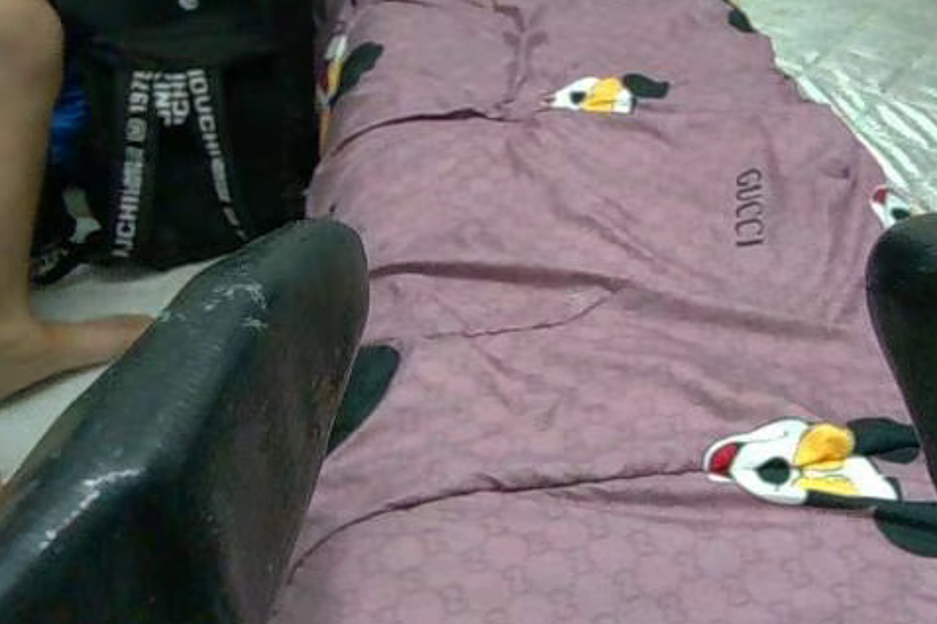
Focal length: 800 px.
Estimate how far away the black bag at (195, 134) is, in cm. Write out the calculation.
Real size ≈ 35.2 cm
Opposite edges: (193, 260), (197, 17)
Size in pixels = √((197 - 193)² + (260 - 17)²) = 243 px
Distance = focal length × real size / size in pixels = 800 × 35.2 / 243 = 115.9 cm
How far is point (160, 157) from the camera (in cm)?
108.3
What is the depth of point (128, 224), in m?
1.085
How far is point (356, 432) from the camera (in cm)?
48.7
